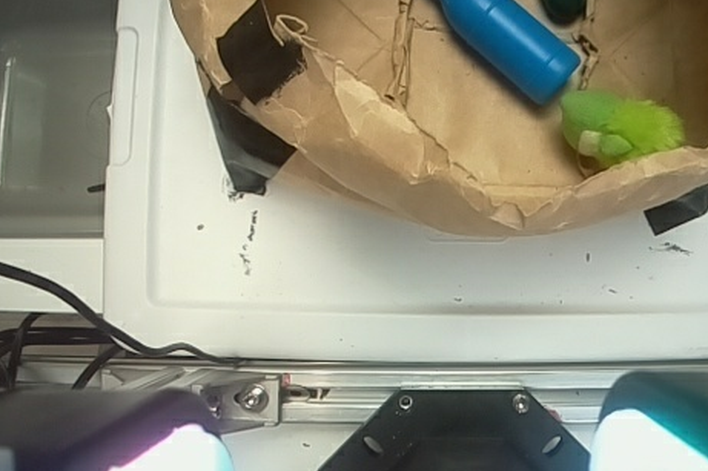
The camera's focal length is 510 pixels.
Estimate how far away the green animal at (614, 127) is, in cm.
24.0
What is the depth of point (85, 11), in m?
0.324
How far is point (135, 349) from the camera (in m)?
0.284
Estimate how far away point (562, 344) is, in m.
0.278
